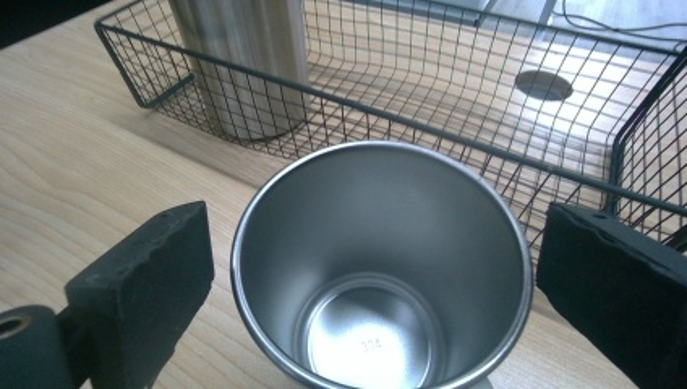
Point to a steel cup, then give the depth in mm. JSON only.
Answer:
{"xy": [381, 268], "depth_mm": 139}

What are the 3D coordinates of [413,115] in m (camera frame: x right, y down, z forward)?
(0.061, -0.068, 0.300)

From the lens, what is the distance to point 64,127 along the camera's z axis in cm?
30.5

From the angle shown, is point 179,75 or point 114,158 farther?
point 179,75

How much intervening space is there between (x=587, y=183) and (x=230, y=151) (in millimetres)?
233

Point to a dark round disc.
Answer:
(543, 83)

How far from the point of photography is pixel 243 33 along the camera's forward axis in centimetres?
22.4

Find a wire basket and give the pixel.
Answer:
(452,141)

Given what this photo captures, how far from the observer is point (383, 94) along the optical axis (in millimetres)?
320

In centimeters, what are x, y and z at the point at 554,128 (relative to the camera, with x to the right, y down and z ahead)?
(17.3, -5.4, 28.4)

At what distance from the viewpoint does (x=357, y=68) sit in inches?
13.71

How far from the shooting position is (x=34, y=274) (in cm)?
21.4

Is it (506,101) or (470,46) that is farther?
(470,46)

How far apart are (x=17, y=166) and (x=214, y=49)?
0.194 m

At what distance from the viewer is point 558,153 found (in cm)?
26.6

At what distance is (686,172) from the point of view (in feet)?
0.815

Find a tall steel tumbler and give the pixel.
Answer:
[238, 55]

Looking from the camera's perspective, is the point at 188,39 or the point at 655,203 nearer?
the point at 655,203

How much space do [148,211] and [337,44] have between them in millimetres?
257

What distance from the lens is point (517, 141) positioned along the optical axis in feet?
0.908

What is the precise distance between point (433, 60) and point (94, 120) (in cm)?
32.2
